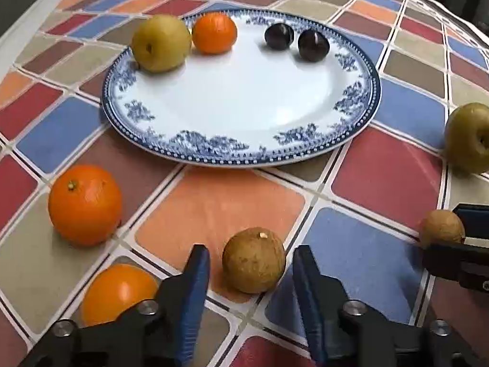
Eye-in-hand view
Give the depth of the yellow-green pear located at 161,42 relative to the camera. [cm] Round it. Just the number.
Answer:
20
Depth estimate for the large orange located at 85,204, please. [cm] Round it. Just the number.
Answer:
12
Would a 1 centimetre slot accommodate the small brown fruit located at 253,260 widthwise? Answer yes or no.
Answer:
no
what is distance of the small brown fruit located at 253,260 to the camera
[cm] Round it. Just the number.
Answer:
11
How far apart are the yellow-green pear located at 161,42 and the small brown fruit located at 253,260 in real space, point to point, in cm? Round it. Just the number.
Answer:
17
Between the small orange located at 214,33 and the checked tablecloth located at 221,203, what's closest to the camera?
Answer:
checked tablecloth
